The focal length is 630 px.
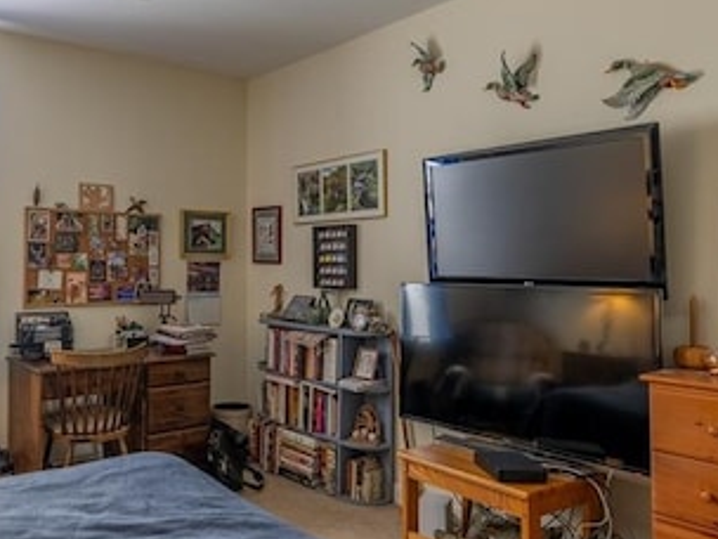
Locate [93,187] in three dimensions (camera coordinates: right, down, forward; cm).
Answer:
(-174, -53, 382)

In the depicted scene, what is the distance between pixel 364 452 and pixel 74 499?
7.30ft

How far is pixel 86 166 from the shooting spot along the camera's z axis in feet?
12.4

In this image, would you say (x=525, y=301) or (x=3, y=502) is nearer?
(x=3, y=502)

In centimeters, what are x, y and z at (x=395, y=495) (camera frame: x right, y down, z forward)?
(17, 129, 372)

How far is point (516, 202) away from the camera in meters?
2.97

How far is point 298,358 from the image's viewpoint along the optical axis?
154 inches

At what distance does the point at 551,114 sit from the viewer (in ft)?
10.2

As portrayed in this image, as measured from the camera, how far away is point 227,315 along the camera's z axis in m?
4.55

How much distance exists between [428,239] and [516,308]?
2.08ft

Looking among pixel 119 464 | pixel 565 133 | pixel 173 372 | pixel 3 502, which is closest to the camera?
pixel 3 502

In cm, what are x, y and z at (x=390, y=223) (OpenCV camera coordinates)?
(15, -27, 376)

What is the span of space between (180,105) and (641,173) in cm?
296

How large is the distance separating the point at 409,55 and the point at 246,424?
2514mm

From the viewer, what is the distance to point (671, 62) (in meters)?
2.78

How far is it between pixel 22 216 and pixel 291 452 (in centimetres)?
222

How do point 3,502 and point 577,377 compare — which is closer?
point 3,502

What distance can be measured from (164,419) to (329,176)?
1.84 m

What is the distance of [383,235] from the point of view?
3.79 m

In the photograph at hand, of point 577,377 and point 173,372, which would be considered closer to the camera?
point 577,377

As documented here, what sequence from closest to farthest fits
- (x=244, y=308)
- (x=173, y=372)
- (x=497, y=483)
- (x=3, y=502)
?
(x=3, y=502) → (x=497, y=483) → (x=173, y=372) → (x=244, y=308)

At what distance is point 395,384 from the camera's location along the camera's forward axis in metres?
3.67

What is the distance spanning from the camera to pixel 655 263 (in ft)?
8.56
